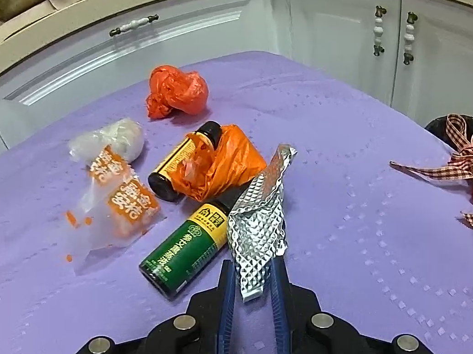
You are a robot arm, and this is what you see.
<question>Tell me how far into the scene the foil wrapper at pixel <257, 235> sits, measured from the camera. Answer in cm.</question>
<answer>~13.1 cm</answer>
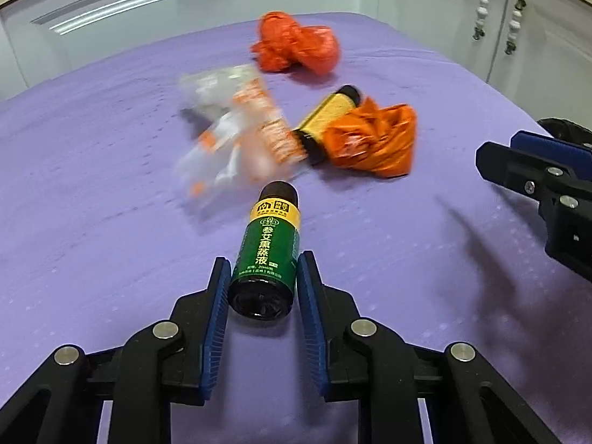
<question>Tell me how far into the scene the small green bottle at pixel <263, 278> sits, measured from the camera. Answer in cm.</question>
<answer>~10.8 cm</answer>
